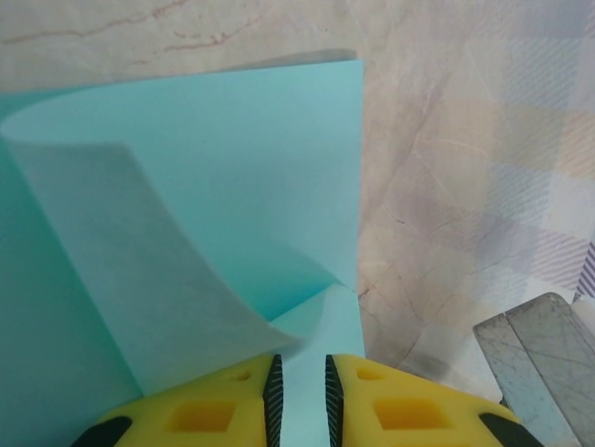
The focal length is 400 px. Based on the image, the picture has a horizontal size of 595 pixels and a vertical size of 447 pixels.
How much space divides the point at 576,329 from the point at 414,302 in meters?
0.059

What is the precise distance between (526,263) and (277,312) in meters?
0.236

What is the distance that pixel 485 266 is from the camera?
0.197m

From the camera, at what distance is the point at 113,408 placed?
2.55 inches

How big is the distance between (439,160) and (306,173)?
0.064 metres

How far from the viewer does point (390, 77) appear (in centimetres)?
9.7

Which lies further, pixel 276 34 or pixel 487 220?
pixel 487 220

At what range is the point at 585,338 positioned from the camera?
0.290 ft

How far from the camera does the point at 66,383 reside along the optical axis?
60mm

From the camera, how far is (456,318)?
18.7 cm

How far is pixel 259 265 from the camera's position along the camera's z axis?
0.082m

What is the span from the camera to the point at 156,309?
67mm

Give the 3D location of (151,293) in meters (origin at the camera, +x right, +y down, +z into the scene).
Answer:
(-0.024, 0.012, 0.066)

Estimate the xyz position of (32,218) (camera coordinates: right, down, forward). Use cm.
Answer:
(-3.4, -0.1, 5.0)

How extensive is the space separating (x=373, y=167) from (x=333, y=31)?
36 millimetres

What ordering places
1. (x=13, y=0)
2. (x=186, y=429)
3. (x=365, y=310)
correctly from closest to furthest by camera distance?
1. (x=13, y=0)
2. (x=186, y=429)
3. (x=365, y=310)

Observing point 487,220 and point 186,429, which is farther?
point 487,220

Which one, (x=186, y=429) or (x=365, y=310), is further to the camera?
(x=365, y=310)

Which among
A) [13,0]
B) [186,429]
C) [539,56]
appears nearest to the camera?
[13,0]

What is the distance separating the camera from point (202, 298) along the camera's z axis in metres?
0.073

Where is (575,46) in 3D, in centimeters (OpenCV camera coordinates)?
(14.8, -9.4, 20.8)

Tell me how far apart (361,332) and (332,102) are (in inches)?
2.83
